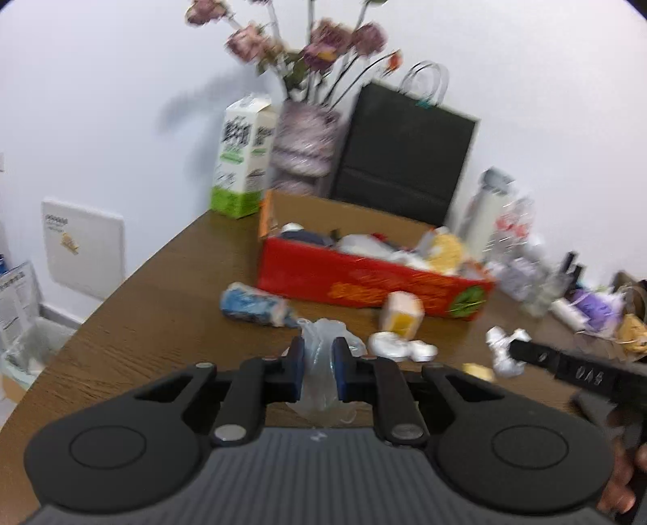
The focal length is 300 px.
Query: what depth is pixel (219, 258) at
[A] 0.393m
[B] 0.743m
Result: A
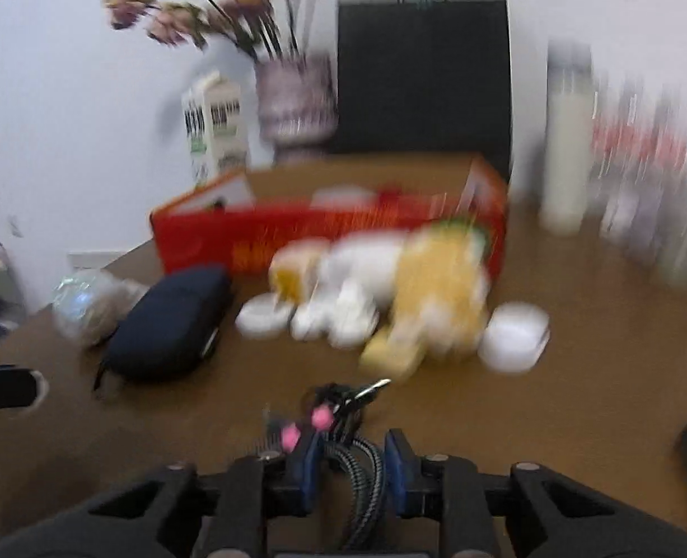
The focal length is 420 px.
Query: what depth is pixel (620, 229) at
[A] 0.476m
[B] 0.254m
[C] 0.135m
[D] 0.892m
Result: A
